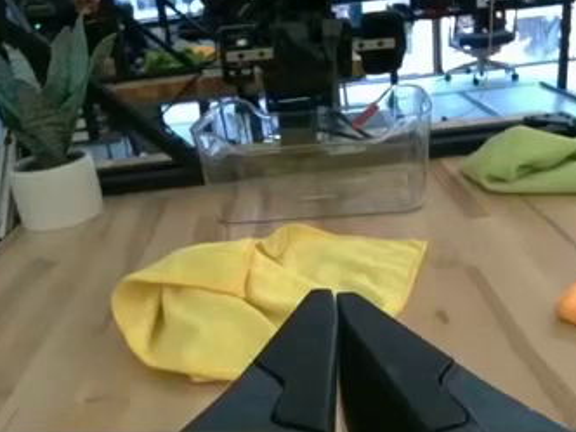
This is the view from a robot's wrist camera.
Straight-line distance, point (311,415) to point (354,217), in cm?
54.1 cm
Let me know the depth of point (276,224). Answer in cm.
60.5 cm
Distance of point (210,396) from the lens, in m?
0.356 m
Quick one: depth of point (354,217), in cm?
59.7 cm
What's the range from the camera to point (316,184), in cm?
60.3 cm
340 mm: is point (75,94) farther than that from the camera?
Yes
